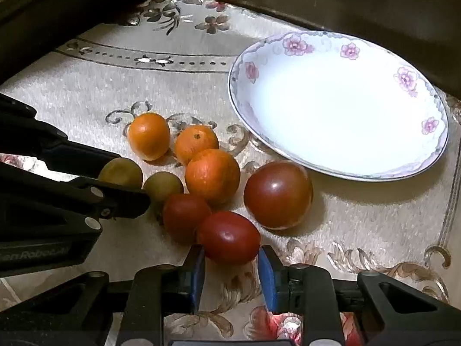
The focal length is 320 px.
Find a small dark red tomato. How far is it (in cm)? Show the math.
Location: (227, 236)
Edges: (196, 236), (260, 239)
Apparent size = √((260 − 196)² + (239 − 236)²) = 64 px
Actual size ≈ 3.1 cm
Distance from the camera = focal length × actual size / apparent size = 320 × 3.1 / 64 = 15.5 cm
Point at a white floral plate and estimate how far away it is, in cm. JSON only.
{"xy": [336, 103], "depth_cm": 25.9}
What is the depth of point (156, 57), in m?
0.31
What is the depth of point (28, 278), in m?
0.17
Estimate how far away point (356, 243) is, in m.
0.19
